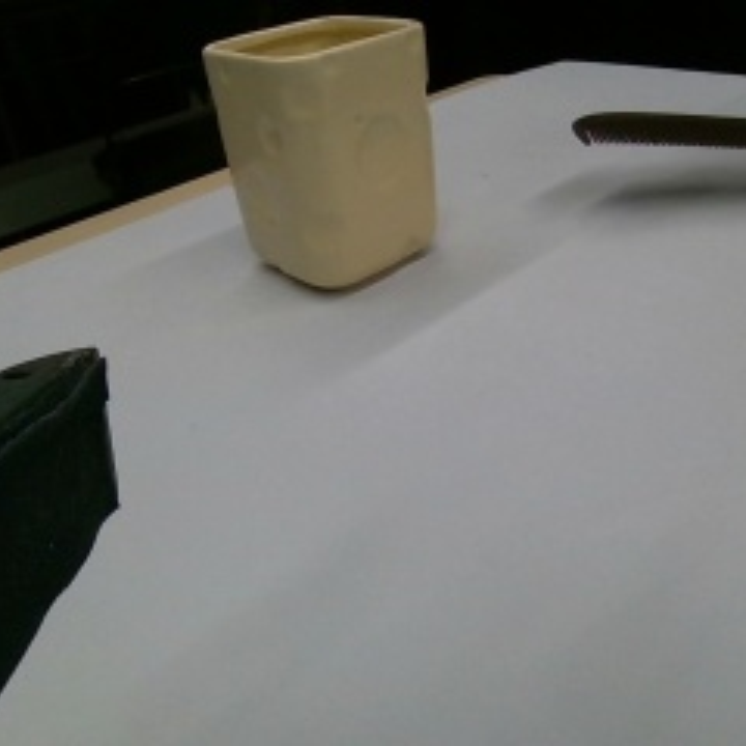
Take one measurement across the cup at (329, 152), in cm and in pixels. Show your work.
Physical size ~ 9.9 cm
Edge pixels: (232, 174), (429, 131)
Size in pixels = sqrt((429 - 232)**2 + (174 - 131)**2) = 202 px
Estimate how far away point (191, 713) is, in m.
0.168
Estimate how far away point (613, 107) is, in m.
0.544
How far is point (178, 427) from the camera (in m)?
0.264
